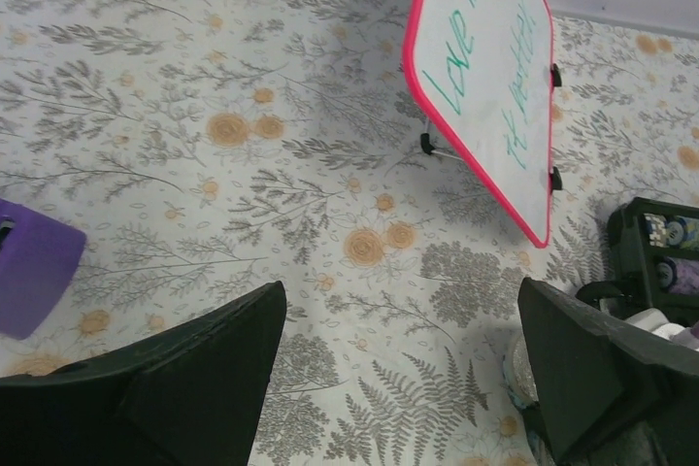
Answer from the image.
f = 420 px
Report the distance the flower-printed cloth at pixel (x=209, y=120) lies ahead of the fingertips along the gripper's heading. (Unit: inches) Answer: 10.8 inches
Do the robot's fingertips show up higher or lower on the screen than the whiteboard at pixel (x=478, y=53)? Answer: lower
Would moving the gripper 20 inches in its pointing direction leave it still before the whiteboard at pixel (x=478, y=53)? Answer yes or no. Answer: no
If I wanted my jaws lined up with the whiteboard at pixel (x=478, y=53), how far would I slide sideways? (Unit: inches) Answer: right: 2.3 inches
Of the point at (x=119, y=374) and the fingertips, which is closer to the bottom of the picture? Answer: the point at (x=119, y=374)
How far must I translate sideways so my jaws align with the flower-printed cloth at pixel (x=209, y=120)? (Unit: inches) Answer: left: 7.7 inches
